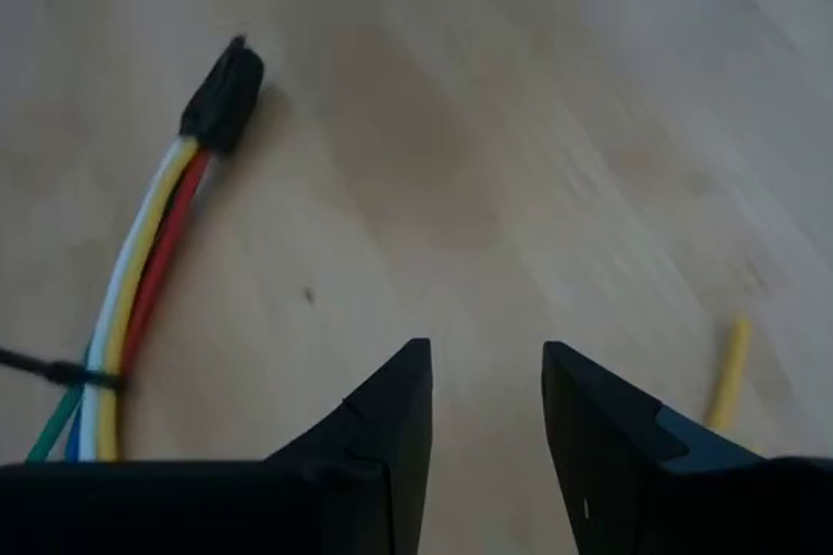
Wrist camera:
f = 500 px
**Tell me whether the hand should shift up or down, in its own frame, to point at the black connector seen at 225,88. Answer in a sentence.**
To aim directly at the black connector seen at 225,88, the end effector must shift, in its own frame, up.

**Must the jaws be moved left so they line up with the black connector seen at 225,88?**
yep

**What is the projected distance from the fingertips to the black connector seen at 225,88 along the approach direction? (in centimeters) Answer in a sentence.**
Ignoring sideways offset, the black connector seen at 225,88 is ahead of the fingertips along the approach axis by 10.2 cm.

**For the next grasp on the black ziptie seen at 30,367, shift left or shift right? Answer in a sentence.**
With the gripper as reference, the black ziptie seen at 30,367 sits to the left.

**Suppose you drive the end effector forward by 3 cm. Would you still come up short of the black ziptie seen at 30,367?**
yep

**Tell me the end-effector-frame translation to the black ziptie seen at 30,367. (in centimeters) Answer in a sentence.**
Measured from the fingertips in the end effector's frame, the black ziptie seen at 30,367 lies 15.2 cm to the left, 3.4 cm down and 5.6 cm forward.

